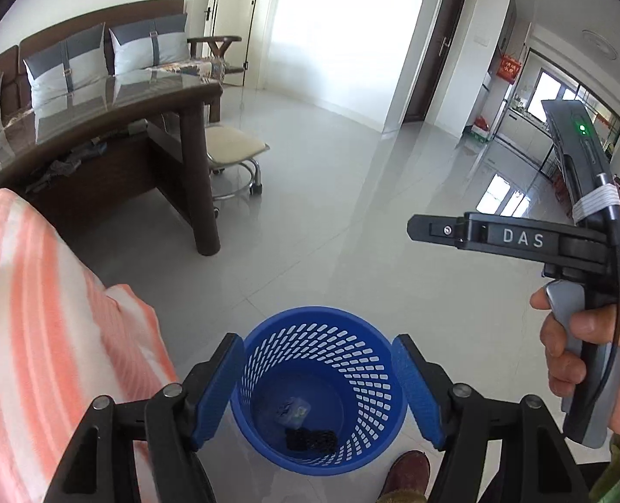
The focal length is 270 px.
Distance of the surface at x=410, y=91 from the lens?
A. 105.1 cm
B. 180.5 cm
B
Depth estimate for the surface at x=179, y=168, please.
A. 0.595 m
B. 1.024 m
A
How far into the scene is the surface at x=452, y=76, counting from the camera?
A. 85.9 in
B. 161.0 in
A
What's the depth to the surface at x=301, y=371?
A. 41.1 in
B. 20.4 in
B
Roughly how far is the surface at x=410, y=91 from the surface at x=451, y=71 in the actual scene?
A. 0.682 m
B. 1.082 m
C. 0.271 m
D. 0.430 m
B
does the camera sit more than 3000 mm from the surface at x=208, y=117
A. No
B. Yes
A
